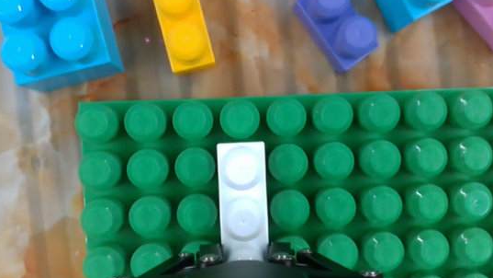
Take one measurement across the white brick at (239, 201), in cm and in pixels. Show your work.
Real size ≈ 2.0 cm
Opposite edges: (218, 202), (266, 200)
Size in pixels = √((266 − 218)² + (202 − 200)²) = 48 px
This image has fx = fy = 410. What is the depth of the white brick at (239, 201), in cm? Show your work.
Depth = focal length × real size ÷ size in pixels = 410 × 2.0 ÷ 48 = 17.1 cm
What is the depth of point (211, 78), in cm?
31.4
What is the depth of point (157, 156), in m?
0.216
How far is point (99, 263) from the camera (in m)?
0.211
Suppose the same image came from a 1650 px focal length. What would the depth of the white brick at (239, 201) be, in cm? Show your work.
Depth = focal length × real size ÷ size in pixels = 1650 × 2.0 ÷ 48 = 68.8 cm
